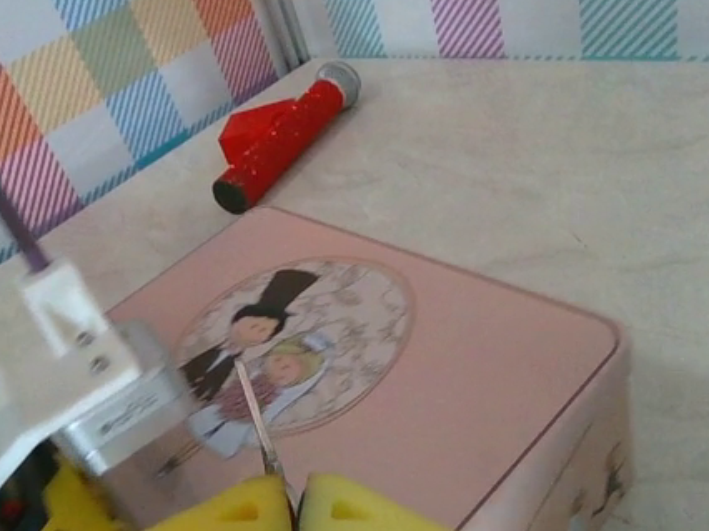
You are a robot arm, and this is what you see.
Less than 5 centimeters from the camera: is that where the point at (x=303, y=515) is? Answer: no
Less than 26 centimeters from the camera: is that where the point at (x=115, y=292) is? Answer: no
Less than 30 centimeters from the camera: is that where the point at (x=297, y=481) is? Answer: yes
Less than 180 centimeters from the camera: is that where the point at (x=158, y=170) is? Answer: yes
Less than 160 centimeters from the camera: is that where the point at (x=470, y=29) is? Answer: yes
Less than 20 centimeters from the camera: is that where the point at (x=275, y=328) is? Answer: no
